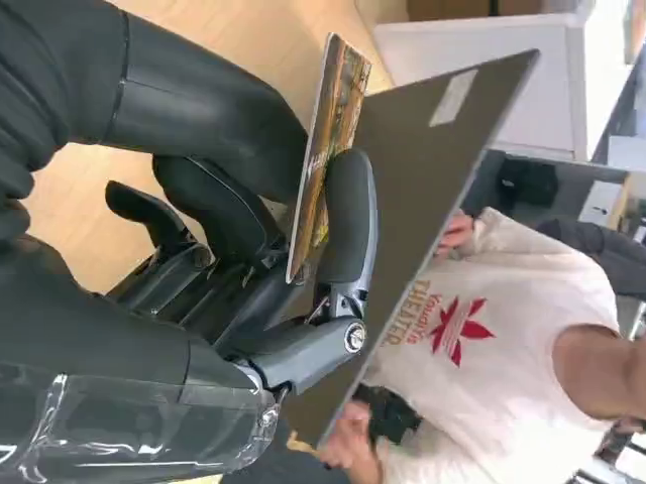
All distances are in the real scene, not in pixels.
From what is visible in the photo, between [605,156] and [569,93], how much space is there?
3232mm

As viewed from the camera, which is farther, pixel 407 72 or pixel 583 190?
pixel 583 190

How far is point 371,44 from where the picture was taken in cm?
57.3

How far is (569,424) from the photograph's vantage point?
22.48 inches

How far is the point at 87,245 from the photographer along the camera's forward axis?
0.37 metres

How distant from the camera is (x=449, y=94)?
410 mm

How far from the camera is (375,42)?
0.57 metres

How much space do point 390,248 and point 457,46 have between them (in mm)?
302

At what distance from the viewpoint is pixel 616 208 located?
204.2 centimetres

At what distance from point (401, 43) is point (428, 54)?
0.124ft

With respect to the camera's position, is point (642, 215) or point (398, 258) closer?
point (398, 258)

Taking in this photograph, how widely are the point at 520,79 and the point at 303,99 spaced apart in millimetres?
246

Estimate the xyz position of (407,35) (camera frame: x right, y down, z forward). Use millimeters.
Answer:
(103, -253, 533)

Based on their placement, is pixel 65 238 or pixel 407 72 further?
pixel 407 72

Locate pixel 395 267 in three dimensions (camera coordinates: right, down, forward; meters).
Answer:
(0.055, 0.020, 0.330)

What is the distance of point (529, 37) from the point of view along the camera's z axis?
44.6cm

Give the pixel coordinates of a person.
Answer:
(505,324)

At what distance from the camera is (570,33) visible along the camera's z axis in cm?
41.4
